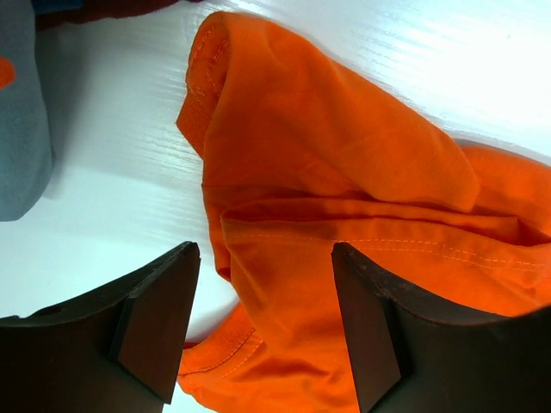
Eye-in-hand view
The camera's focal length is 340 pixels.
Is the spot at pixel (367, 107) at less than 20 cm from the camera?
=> Yes
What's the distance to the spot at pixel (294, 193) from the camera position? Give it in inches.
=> 6.2 in
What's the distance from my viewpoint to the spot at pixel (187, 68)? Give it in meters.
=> 0.142 m
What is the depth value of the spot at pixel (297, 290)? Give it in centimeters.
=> 17.7 cm
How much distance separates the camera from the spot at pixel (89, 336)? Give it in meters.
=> 0.066 m
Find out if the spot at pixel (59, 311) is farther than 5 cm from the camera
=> Yes
